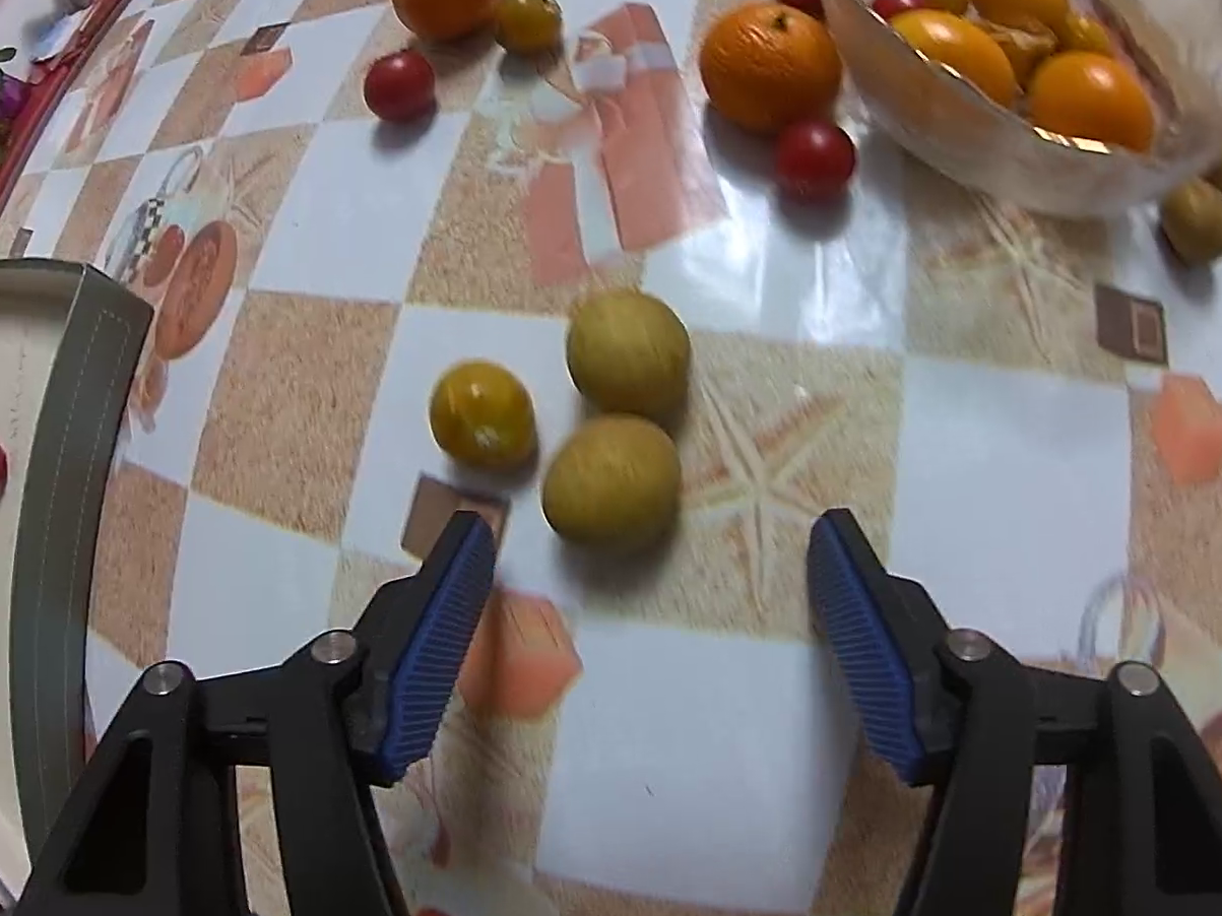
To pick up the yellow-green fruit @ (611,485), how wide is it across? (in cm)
About 2.5 centimetres
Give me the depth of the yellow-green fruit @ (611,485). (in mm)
About 111 millimetres
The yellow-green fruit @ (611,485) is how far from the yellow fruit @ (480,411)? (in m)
About 0.033 metres
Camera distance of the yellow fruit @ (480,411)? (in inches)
About 4.9 inches
